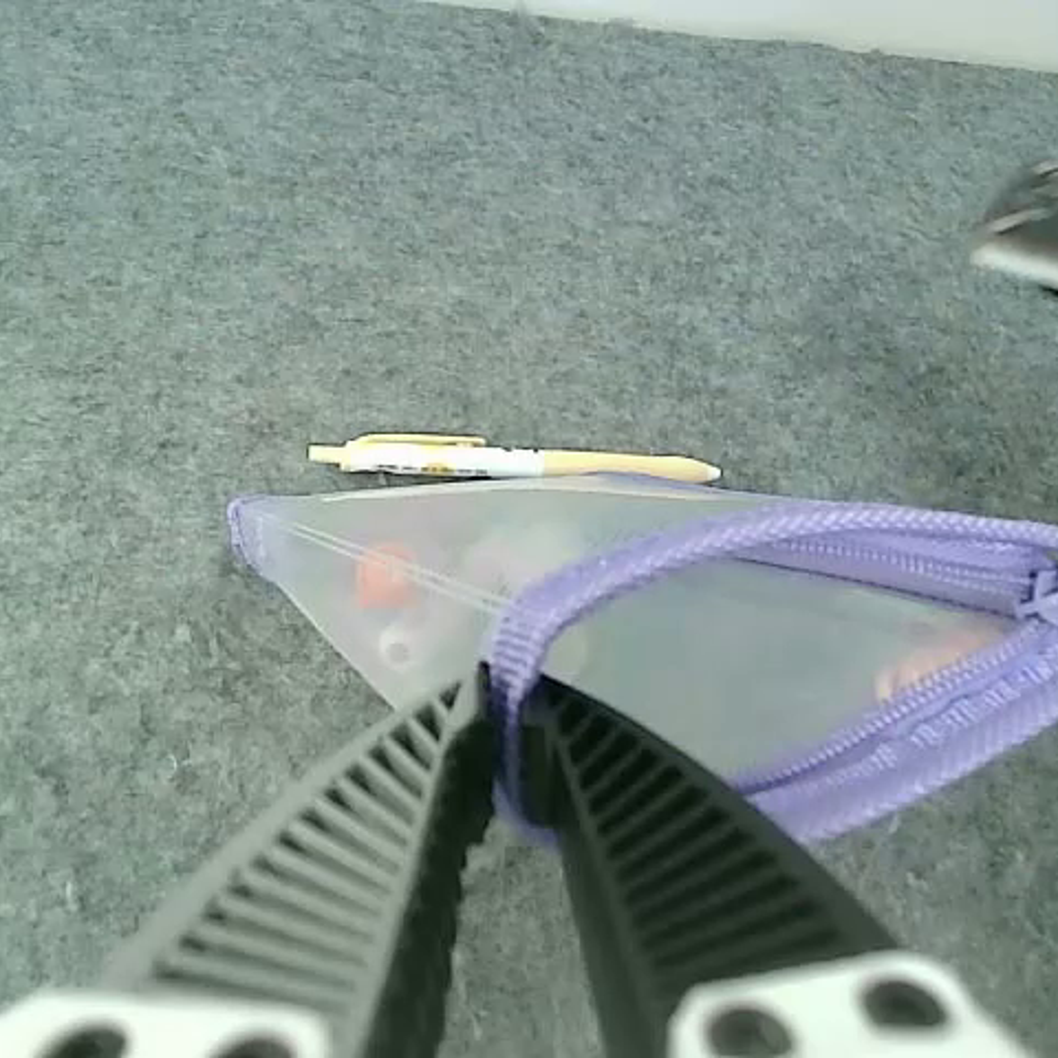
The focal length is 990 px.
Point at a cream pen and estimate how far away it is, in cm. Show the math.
Location: (516, 461)
Opposite edges: (309, 450), (715, 465)
Apparent size = √((715 - 309)² + (465 - 450)²) = 406 px
True size ≈ 14.4 cm
Depth = focal length · true size / apparent size = 990 · 14.4 / 406 = 35.1 cm
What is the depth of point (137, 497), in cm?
30.7
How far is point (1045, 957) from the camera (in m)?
0.318
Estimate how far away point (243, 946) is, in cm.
8.4
